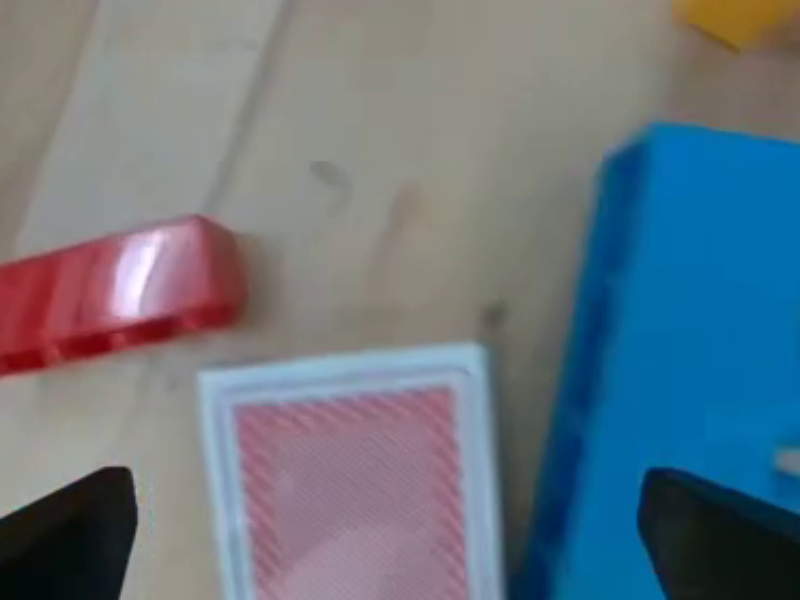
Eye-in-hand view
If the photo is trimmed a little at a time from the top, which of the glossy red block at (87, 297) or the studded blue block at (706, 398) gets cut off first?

The glossy red block

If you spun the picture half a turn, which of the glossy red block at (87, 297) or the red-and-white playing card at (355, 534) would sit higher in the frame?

The red-and-white playing card

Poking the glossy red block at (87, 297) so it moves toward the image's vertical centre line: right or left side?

Left

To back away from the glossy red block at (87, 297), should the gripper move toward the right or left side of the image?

Right

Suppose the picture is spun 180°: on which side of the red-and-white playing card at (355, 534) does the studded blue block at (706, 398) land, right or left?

Left

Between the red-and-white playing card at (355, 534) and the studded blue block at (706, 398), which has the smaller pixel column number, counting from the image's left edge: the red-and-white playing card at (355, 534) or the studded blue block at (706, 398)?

The red-and-white playing card

